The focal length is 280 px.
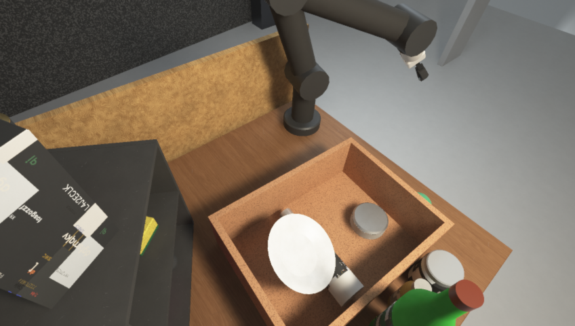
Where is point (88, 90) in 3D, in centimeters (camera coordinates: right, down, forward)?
(-165.4, -60.0, 235.0)

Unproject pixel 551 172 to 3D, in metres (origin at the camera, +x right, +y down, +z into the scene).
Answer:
(1.833, 0.068, 1.962)

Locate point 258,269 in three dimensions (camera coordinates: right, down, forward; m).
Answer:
(-0.063, 0.232, 0.618)

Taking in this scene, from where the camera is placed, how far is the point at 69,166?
427 mm

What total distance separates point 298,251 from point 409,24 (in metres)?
0.58

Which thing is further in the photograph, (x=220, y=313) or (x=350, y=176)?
(x=350, y=176)

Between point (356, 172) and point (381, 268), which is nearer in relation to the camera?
point (381, 268)

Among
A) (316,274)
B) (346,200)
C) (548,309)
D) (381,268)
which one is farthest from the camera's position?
(548,309)

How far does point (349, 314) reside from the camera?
1.515ft

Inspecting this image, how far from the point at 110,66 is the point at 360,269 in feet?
8.81

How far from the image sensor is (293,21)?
2.026ft

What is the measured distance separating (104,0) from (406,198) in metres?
2.59

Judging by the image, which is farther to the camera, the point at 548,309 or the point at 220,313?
the point at 548,309

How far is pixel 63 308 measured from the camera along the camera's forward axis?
0.998 ft

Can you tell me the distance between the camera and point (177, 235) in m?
0.66

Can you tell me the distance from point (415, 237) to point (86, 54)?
105.73 inches

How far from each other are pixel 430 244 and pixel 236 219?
394 mm

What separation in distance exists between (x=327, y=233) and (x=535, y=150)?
2.26 meters

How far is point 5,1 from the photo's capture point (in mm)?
1771

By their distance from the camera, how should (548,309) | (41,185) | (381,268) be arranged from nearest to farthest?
(41,185) → (381,268) → (548,309)

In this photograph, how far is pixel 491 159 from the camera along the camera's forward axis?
2.02 meters

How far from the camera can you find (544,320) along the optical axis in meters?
1.36

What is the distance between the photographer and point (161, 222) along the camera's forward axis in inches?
20.63
